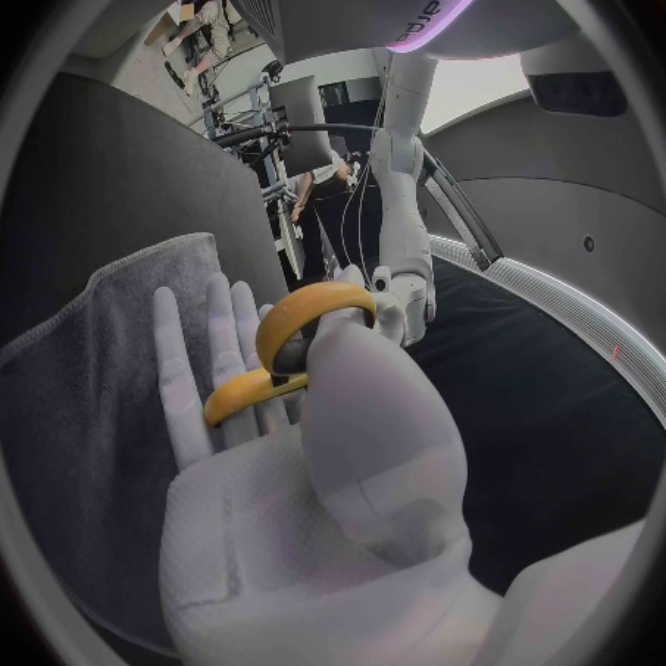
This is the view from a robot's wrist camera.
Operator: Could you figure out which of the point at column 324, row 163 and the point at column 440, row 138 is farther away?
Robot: the point at column 440, row 138
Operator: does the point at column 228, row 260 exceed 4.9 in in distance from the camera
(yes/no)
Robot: yes
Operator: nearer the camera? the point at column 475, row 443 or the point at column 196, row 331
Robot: the point at column 196, row 331
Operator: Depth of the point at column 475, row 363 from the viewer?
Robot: 41.4 in
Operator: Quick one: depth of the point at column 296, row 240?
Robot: 68.8 in
